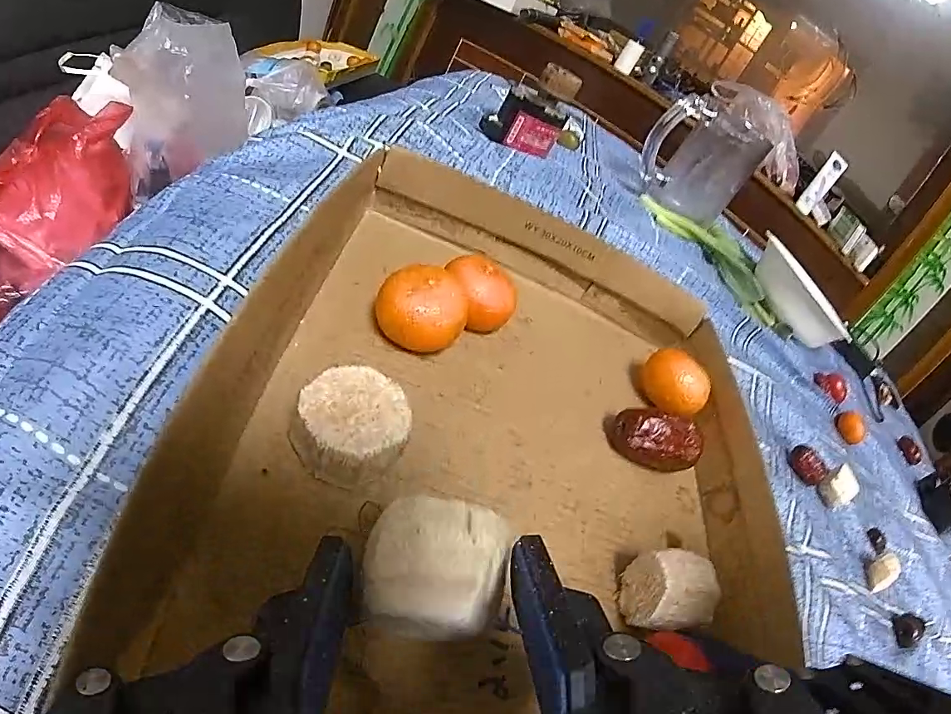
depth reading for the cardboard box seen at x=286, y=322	16.3 cm
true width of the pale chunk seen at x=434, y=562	3.3 cm
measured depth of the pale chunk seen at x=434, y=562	10.6 cm
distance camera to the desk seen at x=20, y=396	11.0 cm
